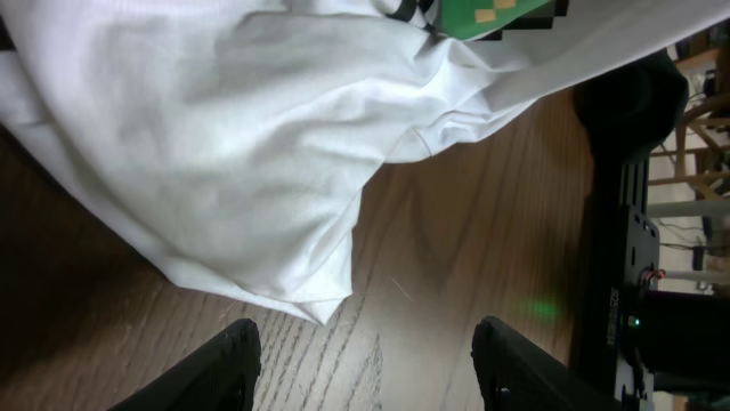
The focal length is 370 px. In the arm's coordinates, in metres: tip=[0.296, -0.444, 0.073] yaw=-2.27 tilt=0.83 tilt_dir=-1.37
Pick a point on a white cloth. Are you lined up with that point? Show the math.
White cloth: pixel (219, 113)
Spot straight below the gripper: (268, 309)
Error right in the image ≈ -0.028 m
Error up in the image ≈ 0.073 m
Image right, in the arm's axes = (cos(yaw), sin(yaw)) = (cos(-2.27), sin(-2.27)) = (-0.644, -0.765)
Image up, in the arm's axes = (-sin(yaw), cos(yaw)) = (0.765, -0.644)
Move = error right × image right + error up × image up = -0.028 × (-0.644, -0.765) + 0.073 × (0.765, -0.644) = (0.074, -0.026) m
Goal = tip + move = (0.296, -0.444) + (0.074, -0.026) = (0.370, -0.470) m
Length of the move = √(0.074² + (-0.026)²) = 0.078 m
Lined up (within 0.02 m)? 0.078 ≥ 0.02, so no
